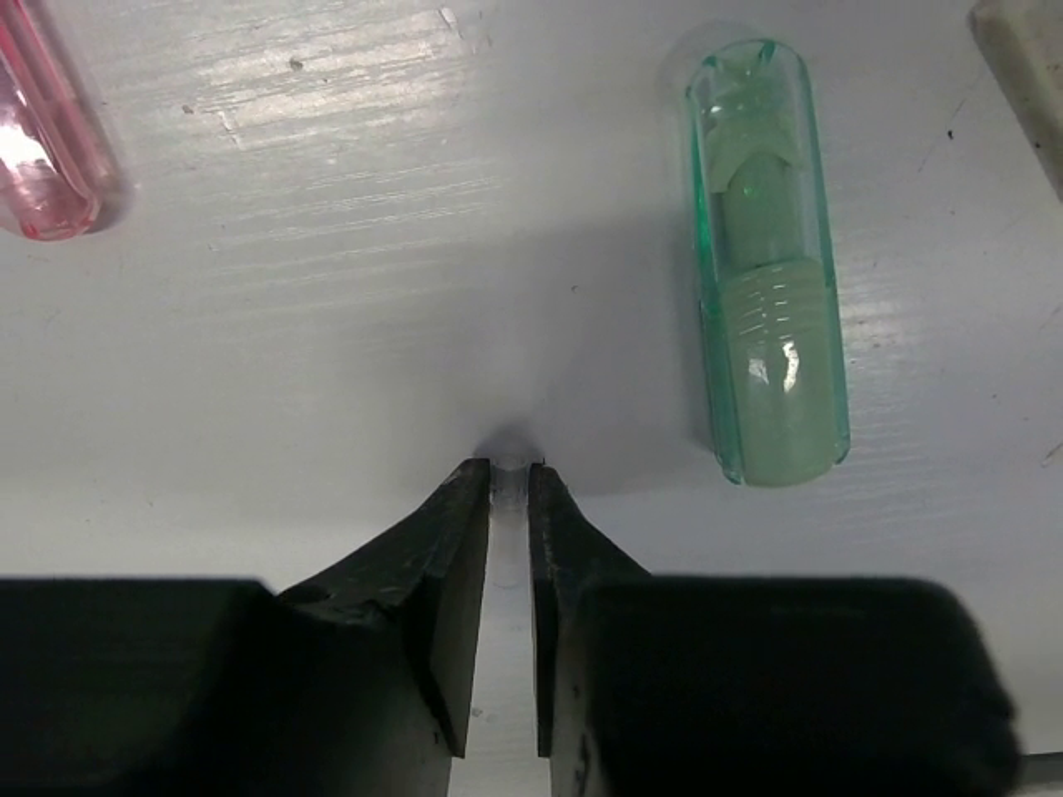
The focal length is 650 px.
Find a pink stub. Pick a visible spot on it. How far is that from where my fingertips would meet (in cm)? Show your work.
Where the fingertips would meet: at (505, 477), depth ~ 14.9 cm
Pink stub: at (50, 200), depth ~ 11.6 cm
Forward = object depth - fingertip depth = 11.6 - 14.9 = -3.3 cm
Right of the fingertips ~ -8.0 cm
Down from the fingertips ~ -5.3 cm
Distance = sqrt(forward**2 + right**2 + down**2) = sqrt((-3.3)**2 + (-8.0)**2 + (-5.3)**2) = 10.1 cm
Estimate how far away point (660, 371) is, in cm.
13.8
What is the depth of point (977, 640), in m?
0.033
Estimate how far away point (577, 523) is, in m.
0.103
